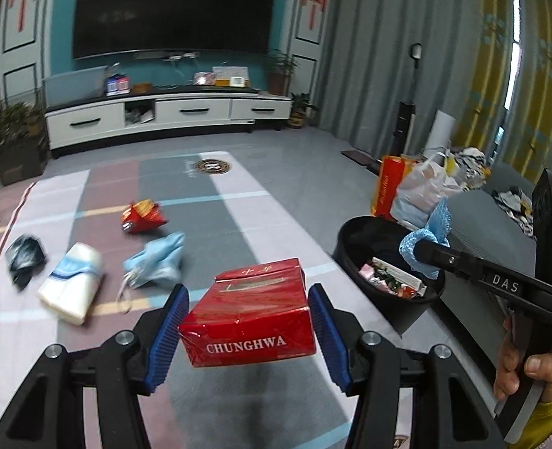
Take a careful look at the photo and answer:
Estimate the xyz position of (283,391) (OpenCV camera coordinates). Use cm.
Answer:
(1.2, 16.6, 21.6)

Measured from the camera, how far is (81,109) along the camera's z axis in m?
1.242

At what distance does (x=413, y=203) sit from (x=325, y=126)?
6.338ft

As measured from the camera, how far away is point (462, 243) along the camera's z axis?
0.646 metres

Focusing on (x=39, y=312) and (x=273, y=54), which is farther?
(x=273, y=54)

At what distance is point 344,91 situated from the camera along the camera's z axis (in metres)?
2.328

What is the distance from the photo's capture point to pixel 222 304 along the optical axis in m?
0.115

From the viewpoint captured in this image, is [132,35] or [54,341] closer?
[54,341]

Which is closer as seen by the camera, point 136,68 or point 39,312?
point 39,312

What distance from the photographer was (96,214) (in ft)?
1.191

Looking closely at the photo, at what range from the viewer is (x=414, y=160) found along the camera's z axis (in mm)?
1296

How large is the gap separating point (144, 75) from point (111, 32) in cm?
49.8

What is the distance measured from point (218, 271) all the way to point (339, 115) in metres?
2.597

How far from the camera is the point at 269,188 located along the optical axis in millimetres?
1420

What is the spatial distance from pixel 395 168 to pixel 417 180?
21.5 cm

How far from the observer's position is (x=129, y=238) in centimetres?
33.9

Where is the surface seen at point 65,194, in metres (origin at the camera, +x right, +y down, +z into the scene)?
(-0.426, -0.063, 0.387)

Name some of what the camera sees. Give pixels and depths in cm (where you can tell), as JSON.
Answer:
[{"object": "bin", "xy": [357, 232], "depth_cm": 50.1}, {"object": "white tissue pack", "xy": [71, 284], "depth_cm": 21.1}, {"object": "red Chunghwa cigarette pack", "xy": [253, 315], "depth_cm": 9.6}, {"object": "red snack bag", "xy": [143, 216], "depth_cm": 32.7}, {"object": "black crumpled bag", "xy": [25, 259]}, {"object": "blue face mask", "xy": [158, 261], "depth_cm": 27.0}]
